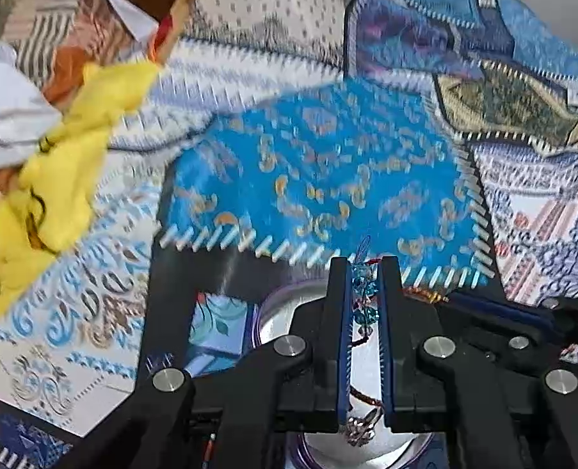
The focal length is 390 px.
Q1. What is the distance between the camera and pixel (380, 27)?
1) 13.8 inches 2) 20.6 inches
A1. 2

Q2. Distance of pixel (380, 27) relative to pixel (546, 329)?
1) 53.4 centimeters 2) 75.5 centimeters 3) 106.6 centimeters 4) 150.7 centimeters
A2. 1

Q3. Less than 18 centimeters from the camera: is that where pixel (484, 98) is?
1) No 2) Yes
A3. 1

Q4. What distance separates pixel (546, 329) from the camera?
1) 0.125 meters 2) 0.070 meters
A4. 1

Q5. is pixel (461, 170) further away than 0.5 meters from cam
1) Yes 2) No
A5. 2

